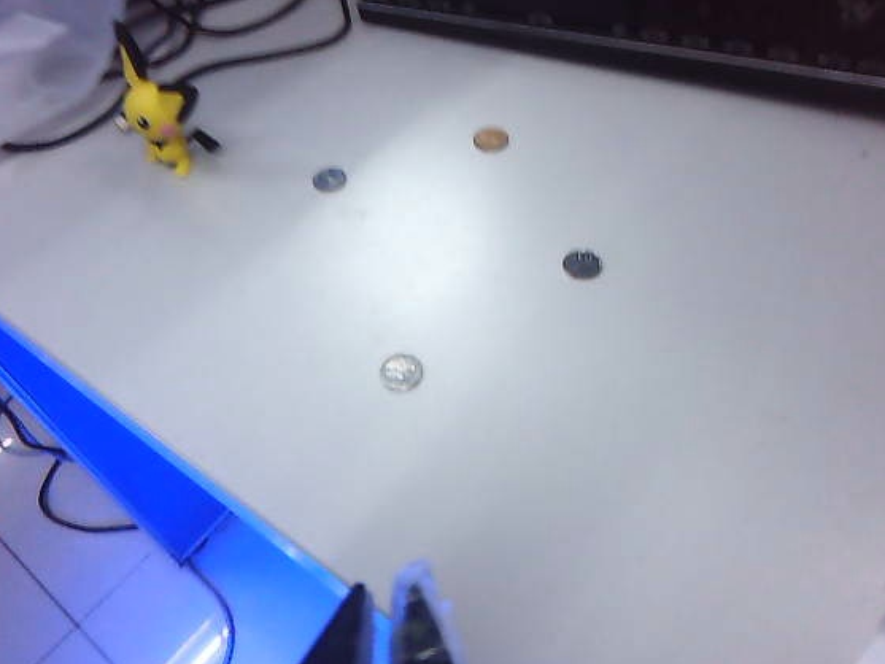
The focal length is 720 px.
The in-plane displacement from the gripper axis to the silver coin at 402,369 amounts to 2 centimetres left and 11 centimetres down.
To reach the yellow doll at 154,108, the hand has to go left.
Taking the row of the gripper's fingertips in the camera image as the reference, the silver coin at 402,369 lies above it.
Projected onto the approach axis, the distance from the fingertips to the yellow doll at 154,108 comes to 32 centimetres.
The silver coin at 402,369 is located 22 centimetres from the end effector's fingertips.
